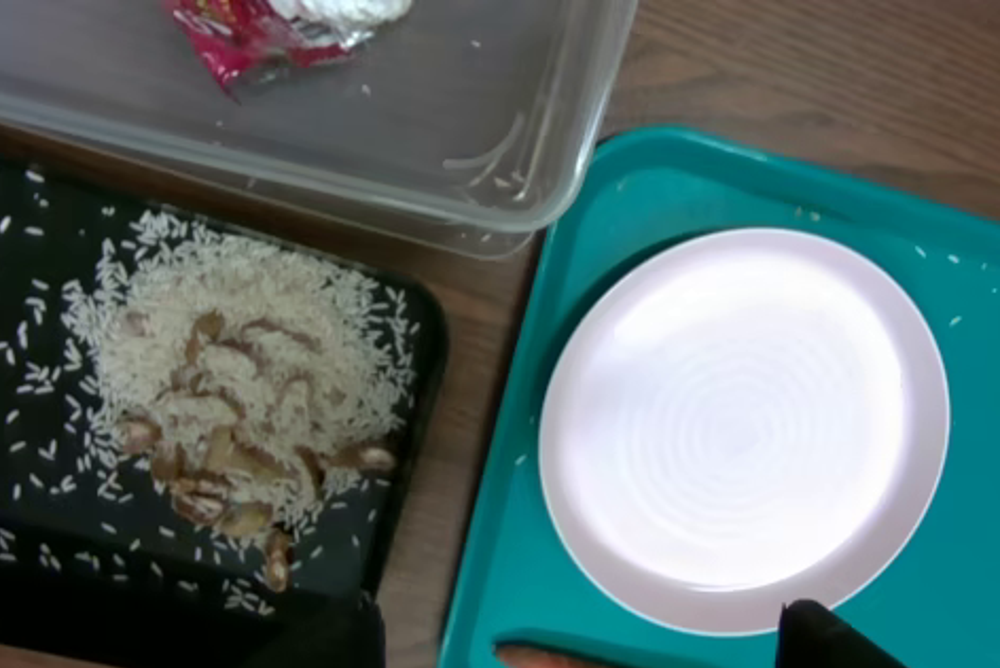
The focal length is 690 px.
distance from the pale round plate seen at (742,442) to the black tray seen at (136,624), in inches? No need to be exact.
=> Somewhere around 11 in.
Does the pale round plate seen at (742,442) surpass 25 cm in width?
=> Nope
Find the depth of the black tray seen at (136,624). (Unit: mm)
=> The depth is 309 mm.
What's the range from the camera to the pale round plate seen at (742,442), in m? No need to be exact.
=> Its depth is about 0.32 m.
